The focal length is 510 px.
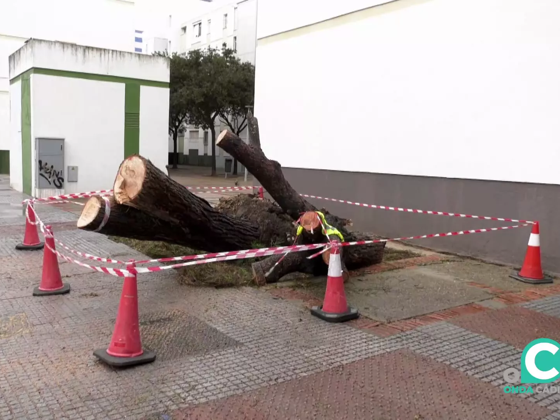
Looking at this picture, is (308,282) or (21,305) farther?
(308,282)

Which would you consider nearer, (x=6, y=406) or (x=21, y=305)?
(x=6, y=406)

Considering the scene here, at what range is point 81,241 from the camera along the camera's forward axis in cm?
881

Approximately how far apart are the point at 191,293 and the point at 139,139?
11817 mm

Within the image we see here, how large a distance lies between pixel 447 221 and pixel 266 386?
19.4 ft

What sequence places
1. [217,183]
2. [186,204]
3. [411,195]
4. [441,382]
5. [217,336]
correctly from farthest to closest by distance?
[217,183] > [411,195] > [186,204] > [217,336] > [441,382]

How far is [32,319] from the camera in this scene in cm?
489

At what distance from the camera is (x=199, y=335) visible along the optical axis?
182 inches

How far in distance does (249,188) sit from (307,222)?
12.5m

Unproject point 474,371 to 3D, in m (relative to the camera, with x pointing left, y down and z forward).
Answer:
(-1.52, 1.27, 4.10)

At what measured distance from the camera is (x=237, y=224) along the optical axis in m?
6.78

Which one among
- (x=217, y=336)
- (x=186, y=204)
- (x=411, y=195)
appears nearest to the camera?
(x=217, y=336)

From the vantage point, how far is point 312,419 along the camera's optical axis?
10.8ft

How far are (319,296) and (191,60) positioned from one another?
1089 inches

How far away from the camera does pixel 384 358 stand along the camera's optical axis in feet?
14.1

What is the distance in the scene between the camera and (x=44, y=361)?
3.96 meters

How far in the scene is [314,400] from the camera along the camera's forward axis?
139 inches

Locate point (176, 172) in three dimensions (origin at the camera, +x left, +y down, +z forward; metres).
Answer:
(7.40, -2.71, 36.20)

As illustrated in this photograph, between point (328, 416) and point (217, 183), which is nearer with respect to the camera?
point (328, 416)

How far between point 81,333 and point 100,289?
4.72 feet

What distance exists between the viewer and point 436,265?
7.86 meters

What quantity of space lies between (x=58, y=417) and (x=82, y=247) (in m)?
5.57

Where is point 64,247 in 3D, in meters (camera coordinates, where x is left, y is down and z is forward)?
(3.32, 0.58, 7.73)
